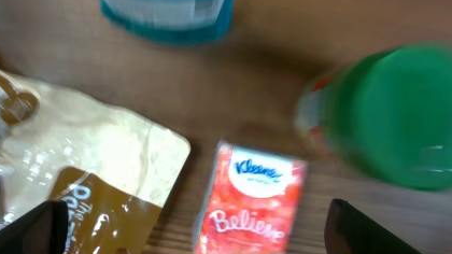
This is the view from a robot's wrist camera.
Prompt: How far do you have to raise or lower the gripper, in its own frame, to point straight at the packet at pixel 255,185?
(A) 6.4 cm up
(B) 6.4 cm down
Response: (B) 6.4 cm down

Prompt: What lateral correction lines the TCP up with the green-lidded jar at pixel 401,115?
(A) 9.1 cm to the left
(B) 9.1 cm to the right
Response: (B) 9.1 cm to the right

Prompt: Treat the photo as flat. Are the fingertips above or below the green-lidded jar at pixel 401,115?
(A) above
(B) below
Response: (B) below

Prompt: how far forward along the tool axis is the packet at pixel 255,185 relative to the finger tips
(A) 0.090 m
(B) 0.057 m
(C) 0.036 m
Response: (A) 0.090 m

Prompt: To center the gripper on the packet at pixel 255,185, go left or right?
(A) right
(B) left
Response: (A) right

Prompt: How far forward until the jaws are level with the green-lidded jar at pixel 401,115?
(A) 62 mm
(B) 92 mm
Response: (A) 62 mm

